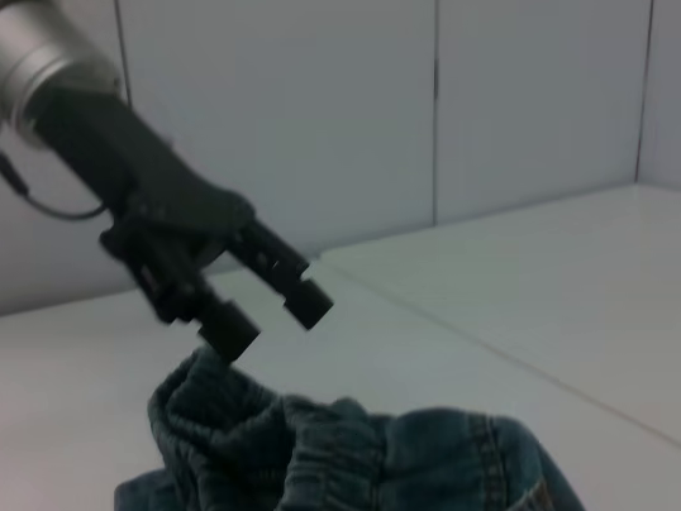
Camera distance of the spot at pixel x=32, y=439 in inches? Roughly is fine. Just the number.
22
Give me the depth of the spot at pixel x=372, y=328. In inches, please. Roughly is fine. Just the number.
28
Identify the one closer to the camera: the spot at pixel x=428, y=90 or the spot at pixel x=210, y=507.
spot at pixel x=210, y=507
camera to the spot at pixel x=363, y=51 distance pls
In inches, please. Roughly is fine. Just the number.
36
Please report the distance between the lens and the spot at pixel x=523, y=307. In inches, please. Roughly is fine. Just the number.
30
